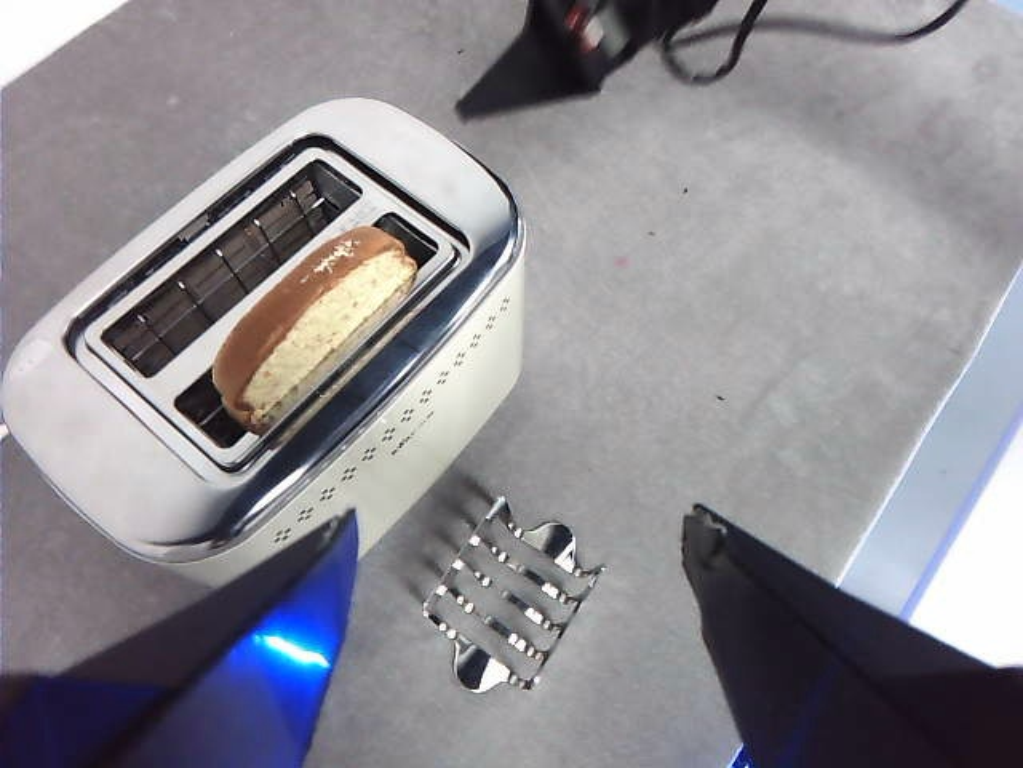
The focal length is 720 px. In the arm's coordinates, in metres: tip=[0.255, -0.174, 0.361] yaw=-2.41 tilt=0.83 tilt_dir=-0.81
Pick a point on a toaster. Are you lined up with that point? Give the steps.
Toaster: pixel (112, 400)
Going straight down, the gripper lands at: (544, 688)
Error right in the picture: about -0.190 m
Error up in the picture: about 0.107 m
Picture right, in the arm's axes = (cos(yaw), sin(yaw)) = (cos(-2.41), sin(-2.41)) = (-0.744, -0.668)
Picture up, in the arm's axes = (-sin(yaw), cos(yaw)) = (0.668, -0.744)
Move = error right * picture right + error up * picture up = -0.190 * (-0.744, -0.668) + 0.107 * (0.668, -0.744) = (0.213, 0.047) m
Goal = tip + move = (0.255, -0.174) + (0.213, 0.047) = (0.468, -0.127) m
Distance to move = sqrt(0.213^2 + 0.047^2) = 0.218 m
Lined up (within 0.02 m)? 0.218 >= 0.02, so no
